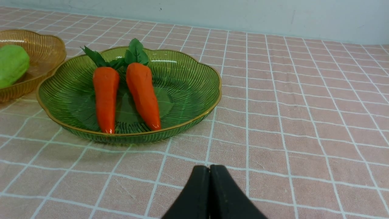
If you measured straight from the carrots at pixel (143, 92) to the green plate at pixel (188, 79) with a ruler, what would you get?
Approx. 10 cm

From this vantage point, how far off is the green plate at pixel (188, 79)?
Approx. 46 cm

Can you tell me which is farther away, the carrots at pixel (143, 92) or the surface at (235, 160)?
The carrots at pixel (143, 92)

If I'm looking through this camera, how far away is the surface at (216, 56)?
Approx. 58 cm

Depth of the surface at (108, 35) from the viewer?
Approx. 64 cm

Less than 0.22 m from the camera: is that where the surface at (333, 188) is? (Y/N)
N

